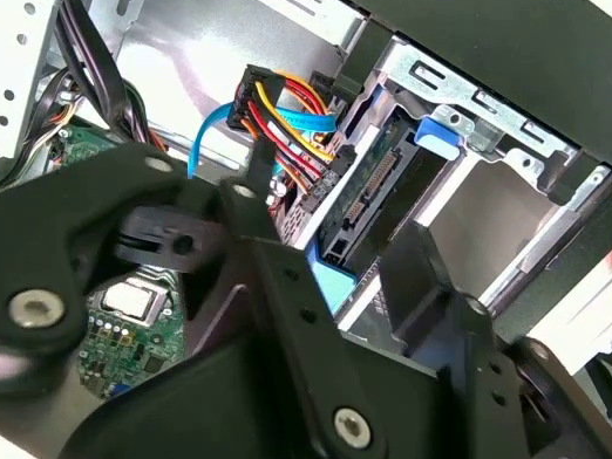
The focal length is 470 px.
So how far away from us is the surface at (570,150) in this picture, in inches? It's roughly 6.6in from the lens.
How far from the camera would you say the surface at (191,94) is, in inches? 12.5in, roughly.
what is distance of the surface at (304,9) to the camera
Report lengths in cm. Roughly 14.1cm from the viewpoint.
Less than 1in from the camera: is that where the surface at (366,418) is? No
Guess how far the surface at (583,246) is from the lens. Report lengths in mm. Close to 181mm.
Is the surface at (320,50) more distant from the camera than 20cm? Yes
